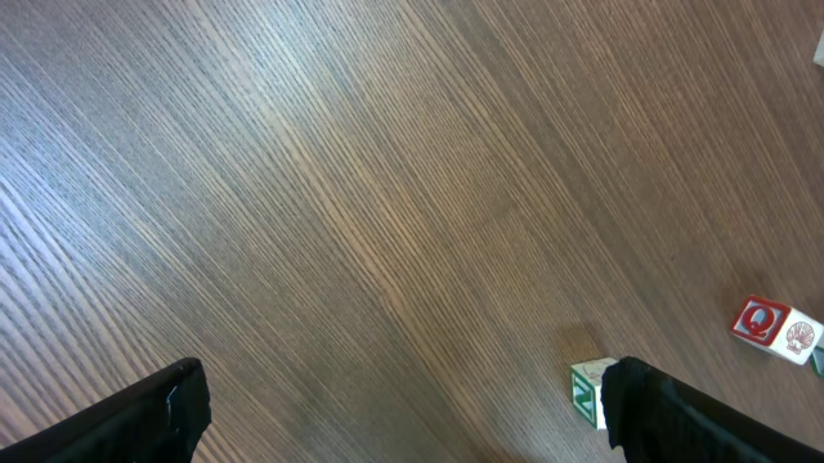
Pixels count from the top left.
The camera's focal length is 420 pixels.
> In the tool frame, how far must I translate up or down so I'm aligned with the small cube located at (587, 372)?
0.124 meters down
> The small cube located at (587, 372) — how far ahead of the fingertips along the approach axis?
Approx. 0.128 meters
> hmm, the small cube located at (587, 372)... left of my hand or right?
Right
